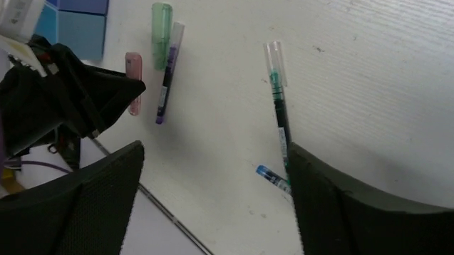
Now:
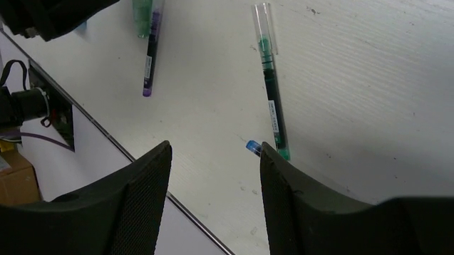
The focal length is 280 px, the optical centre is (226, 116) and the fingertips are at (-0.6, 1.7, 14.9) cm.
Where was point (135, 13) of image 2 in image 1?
[153, 47]
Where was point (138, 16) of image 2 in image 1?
[156, 49]
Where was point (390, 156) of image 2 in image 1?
[392, 178]
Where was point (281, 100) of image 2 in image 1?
[290, 128]
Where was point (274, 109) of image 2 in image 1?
[284, 135]
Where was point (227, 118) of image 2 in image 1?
[237, 145]
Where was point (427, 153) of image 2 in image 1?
[425, 174]
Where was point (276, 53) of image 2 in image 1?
[285, 85]
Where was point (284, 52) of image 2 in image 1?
[293, 84]
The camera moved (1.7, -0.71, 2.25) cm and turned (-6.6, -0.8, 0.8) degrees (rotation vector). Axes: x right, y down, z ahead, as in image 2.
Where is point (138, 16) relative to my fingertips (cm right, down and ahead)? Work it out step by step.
Match in image 1: (156, 49)
Lens distortion: small
Corrected for the turn = (156, 49) rotated by (6.6, 0.8, -0.8) degrees = (157, 15)
Disparity in x = 157 - 138 = 19 px
Pixels from centre = 157 - 226 = -69 px
Depth = (focal length * move right - pixels from centre * move ahead) / disparity = (280 * 1.7 - (-69) * 2.25) / 19 = (476 - (-155.25)) / 19 = 631.25 / 19 = 33.2 cm
Right of the camera: about -10.5 cm
Down from the camera: about -12.0 cm
From the fingertips = (right, down, depth) - fingertips = (-10.5, -12.0, 33.2) - (-0.6, 1.7, 14.9) = (-9.9, -13.7, 18.3) cm
Is that point where the fingertips would close? no
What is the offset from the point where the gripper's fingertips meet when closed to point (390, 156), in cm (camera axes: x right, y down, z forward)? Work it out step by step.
Match in image 1: (392, 178)
Lens distortion: small
Corrected for the turn = (392, 178) rotated by (6.6, 0.8, -0.8) degrees = (395, 143)
Disparity in y = 143 - 156 = -13 px
Pixels from centre = 143 - 116 = 27 px
Depth = (focal length * move down - pixels from centre * move ahead) / disparity = (280 * (-0.71) - 27 * 2.25) / (-13) = (-198.8 - 60.75) / (-13) = -259.55 / (-13) = 20.0 cm
Right of the camera: about 11.9 cm
Down from the camera: about 2.9 cm
From the fingertips = (right, down, depth) - fingertips = (11.9, 2.9, 20.0) - (-0.6, 1.7, 14.9) = (12.5, 1.2, 5.1) cm
Is that point where the fingertips would close? no
